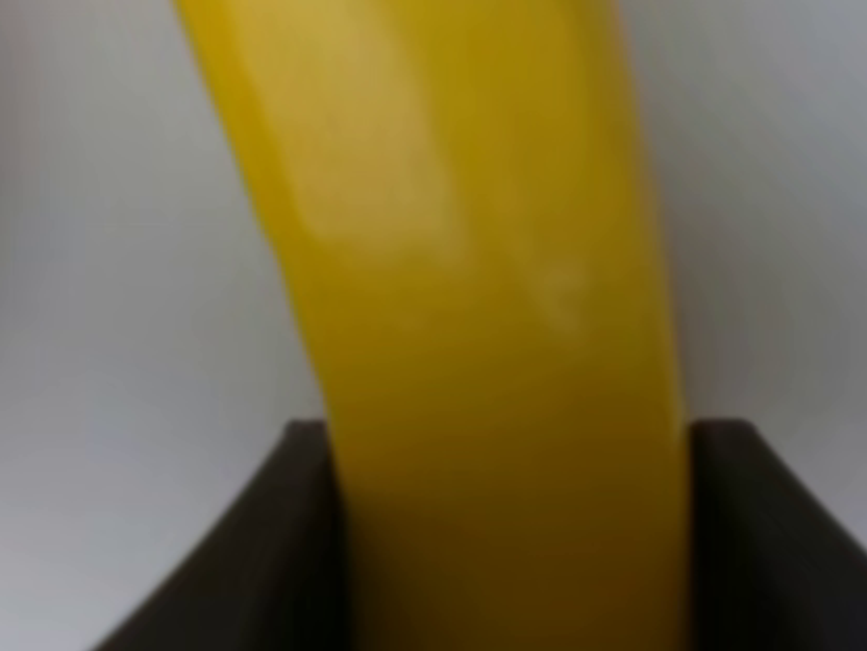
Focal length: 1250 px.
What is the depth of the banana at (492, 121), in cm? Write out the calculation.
Physical span ≈ 3.0 cm
Opposite edges: (250, 198), (628, 79)
Span in pixels = √((628 - 250)² + (198 - 79)²) = 396 px
Distance from the camera = focal length · physical span / span in pixels = 1250 · 3.0 / 396 = 9.5 cm
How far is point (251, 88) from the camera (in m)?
0.090
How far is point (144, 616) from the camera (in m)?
0.083
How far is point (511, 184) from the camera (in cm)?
8.8
